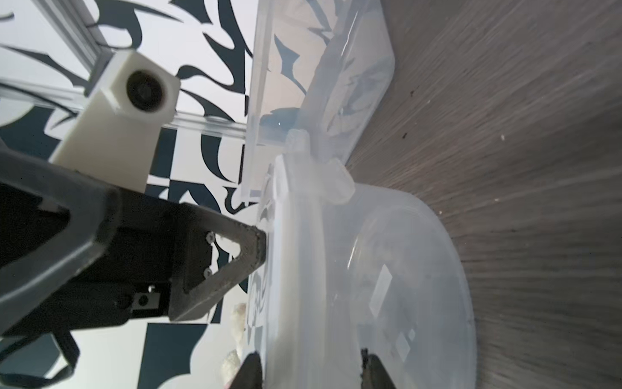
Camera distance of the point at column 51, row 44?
56.8 cm
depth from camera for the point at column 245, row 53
54.8 cm
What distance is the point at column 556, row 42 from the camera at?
9.6 cm
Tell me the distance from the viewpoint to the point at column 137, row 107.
16.4 cm
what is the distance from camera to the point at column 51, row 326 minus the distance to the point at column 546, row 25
2.1 cm
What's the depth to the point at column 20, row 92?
69.4 cm
